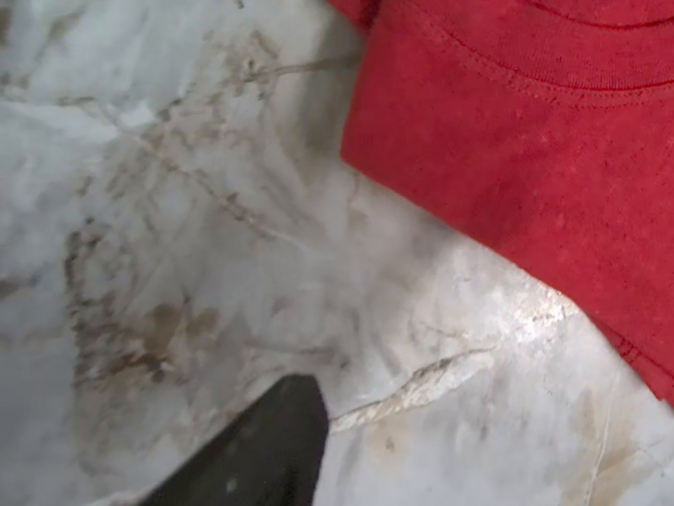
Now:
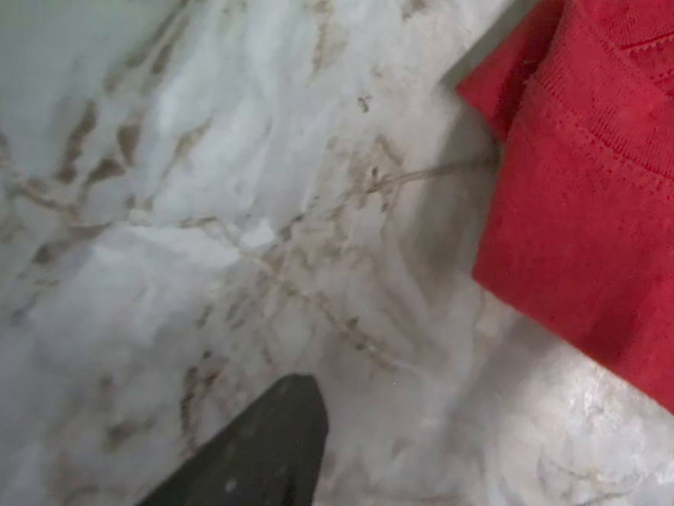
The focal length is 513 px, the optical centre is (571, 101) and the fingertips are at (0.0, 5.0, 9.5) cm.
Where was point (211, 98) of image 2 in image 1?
out of view
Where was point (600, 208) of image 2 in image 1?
[456, 99]
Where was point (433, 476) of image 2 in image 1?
[311, 332]
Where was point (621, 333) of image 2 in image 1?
[479, 206]
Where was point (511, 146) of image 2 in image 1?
[372, 43]
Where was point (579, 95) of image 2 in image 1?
out of view
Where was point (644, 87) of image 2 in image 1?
out of view
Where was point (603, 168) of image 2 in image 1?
[459, 64]
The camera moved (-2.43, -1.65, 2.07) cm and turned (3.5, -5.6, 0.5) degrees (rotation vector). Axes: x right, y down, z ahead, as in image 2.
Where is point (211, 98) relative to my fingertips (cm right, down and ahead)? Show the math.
Match in image 1: out of view, so can't triangulate
Depth by eye ≈ 11.6 cm
Right of the camera = (x - centre x) · depth / focal length = (211 - 571) · 11.6 / 513 = -8.1 cm
Down from the camera = (y - centre y) · depth / focal length = (98 - 101) · 11.6 / 513 = -0.1 cm
Offset = (right, down, depth) - fingertips = (-8.1, -0.1, 11.6) - (0.0, 5.0, 9.5) = (-8.1, -5.1, 2.1) cm
Between the fingers? no
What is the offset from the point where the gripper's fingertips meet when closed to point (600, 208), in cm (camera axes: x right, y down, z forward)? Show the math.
Match in image 1: (456, 99)
Lens distortion: small
Corrected for the turn = (456, 99) rotated by (-3.5, 5.6, -0.5) degrees = (508, 131)
Disparity in x = 508 - 600 = -92 px
Pixels from centre = 508 - 571 = -63 px
Depth = (focal length · move right - pixels from centre · move ahead) / disparity = (513 · (-2.43) - (-63) · 2.07) / (-92) = (-1246.59 - (-130.41)) / (-92) = -1116.18 / (-92) = 12.1 cm
Right of the camera = (x - centre x) · depth / focal length = (600 - 571) · 12.1 / 513 = 0.7 cm
Down from the camera = (y - centre y) · depth / focal length = (208 - 101) · 12.1 / 513 = 2.5 cm
Offset = (right, down, depth) - fingertips = (0.7, 2.5, 12.1) - (0.0, 5.0, 9.5) = (0.7, -2.5, 2.6) cm
Between the fingers? no
